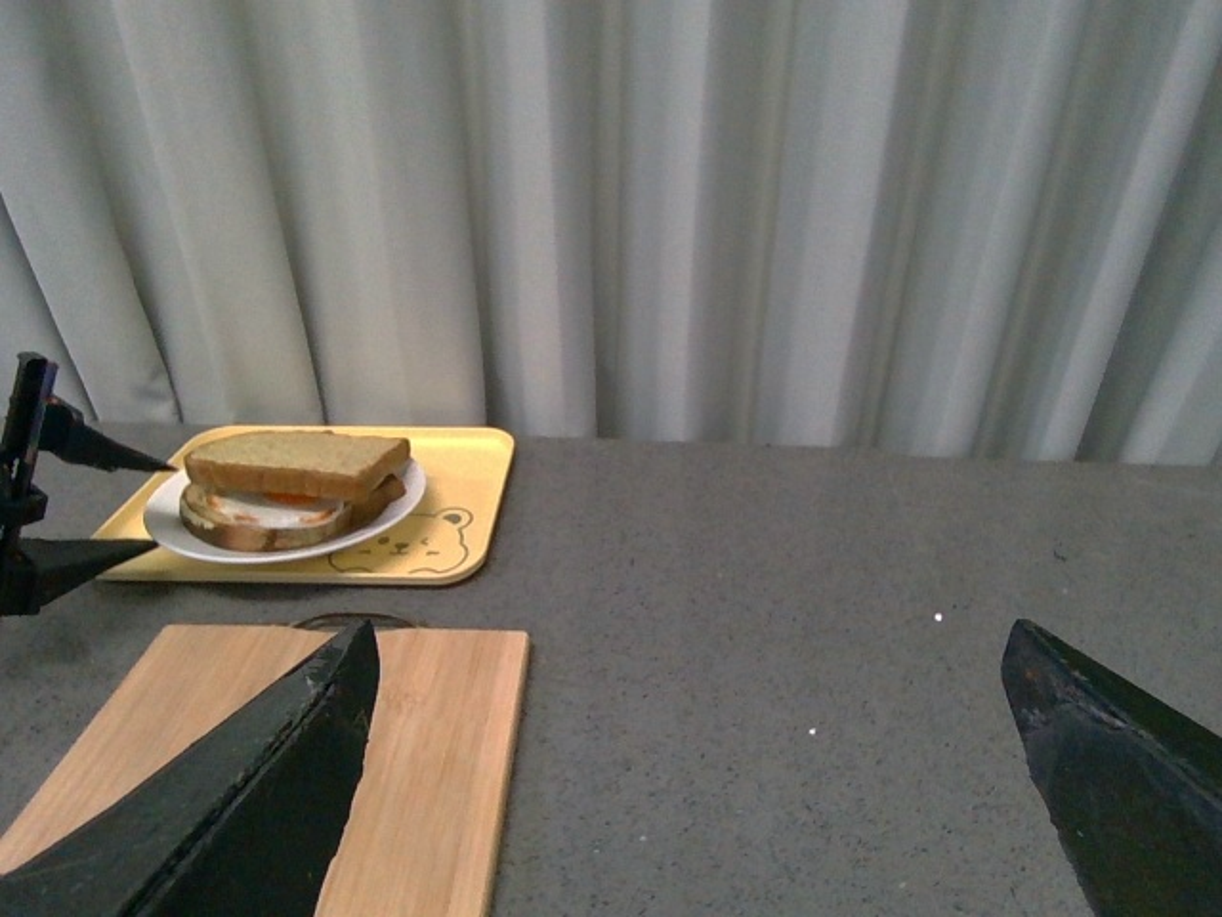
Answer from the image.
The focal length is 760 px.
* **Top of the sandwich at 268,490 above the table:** 8.1 centimetres
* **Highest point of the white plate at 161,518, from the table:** 4.2 centimetres
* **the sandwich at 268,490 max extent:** 15.9 centimetres
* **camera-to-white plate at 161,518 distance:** 56.2 centimetres
